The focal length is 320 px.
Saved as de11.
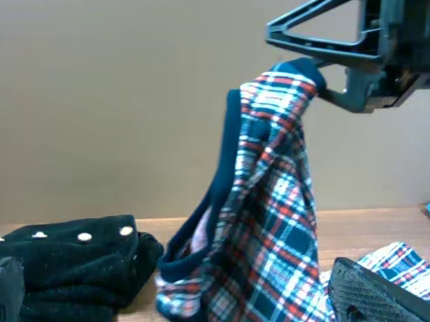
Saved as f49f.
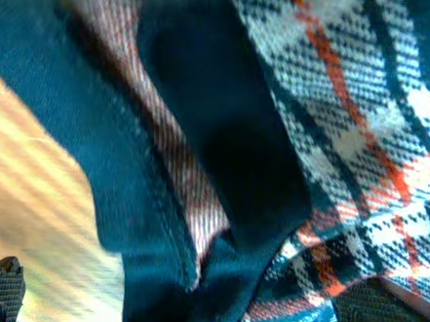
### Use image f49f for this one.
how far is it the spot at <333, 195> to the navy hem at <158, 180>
43 mm

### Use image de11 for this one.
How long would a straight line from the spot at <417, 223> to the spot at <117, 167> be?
Looks like 635 mm.

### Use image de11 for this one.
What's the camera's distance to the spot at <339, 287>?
94 mm.

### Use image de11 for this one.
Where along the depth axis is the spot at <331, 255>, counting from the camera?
Roughly 599 mm from the viewpoint.

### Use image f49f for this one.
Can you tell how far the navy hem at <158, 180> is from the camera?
Maybe 78 mm.

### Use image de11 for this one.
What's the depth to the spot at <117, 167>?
Roughly 647 mm.

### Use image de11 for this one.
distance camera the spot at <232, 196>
Looks like 271 mm.

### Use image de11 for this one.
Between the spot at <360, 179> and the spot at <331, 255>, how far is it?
That's roughly 209 mm.

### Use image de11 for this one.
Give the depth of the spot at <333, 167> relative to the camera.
That's 705 mm.

